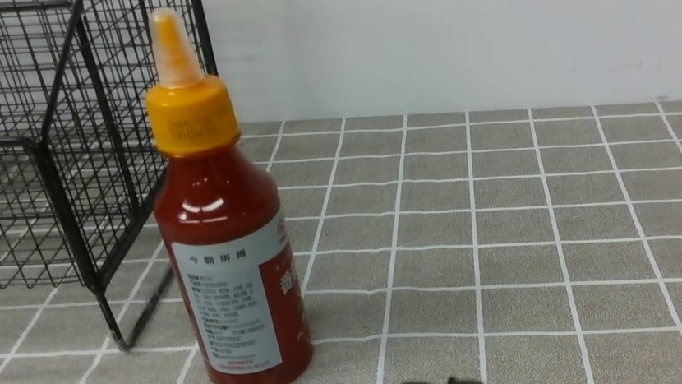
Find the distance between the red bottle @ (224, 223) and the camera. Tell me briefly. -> 312mm from the camera.
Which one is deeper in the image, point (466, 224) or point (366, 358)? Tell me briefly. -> point (466, 224)
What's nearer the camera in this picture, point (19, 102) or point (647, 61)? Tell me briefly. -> Point (647, 61), it seems.
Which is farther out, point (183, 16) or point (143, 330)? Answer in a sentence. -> Point (183, 16) is the farther one.
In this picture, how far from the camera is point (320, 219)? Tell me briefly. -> Maybe 484mm.
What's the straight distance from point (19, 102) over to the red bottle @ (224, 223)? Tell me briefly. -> Around 409mm, point to point.
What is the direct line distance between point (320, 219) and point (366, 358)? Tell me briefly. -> Straight line: 137mm.
